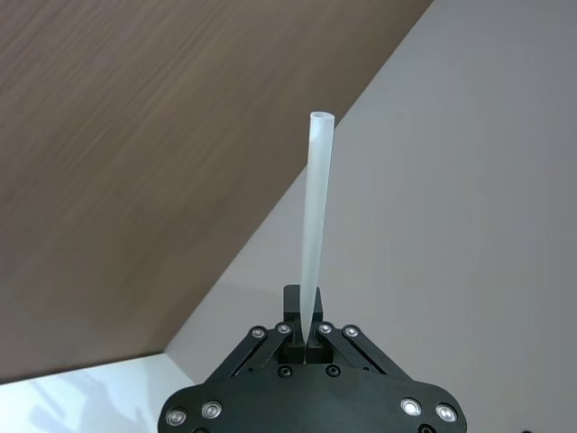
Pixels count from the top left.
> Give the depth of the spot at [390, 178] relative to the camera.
Approx. 0.71 metres
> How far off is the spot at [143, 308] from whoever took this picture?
Approx. 0.60 metres
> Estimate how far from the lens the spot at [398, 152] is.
Approx. 0.72 metres
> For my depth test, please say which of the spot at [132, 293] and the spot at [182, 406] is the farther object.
The spot at [132, 293]
